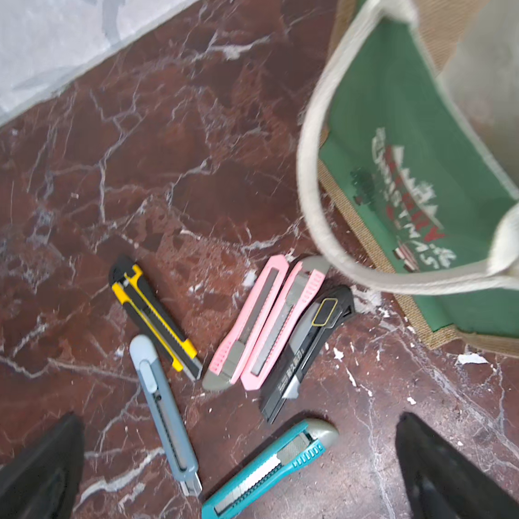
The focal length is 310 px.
the black-and-yellow art knife at 130,285 left/right of gripper: Left.
planar fingertip move to the teal plastic art knife at 310,437: Right by 6.8 cm, down by 20.3 cm.
depth to the teal plastic art knife at 310,437: 30.9 cm.
the black-and-yellow art knife at 130,285 along-axis distance ahead of gripper: 24.2 cm.
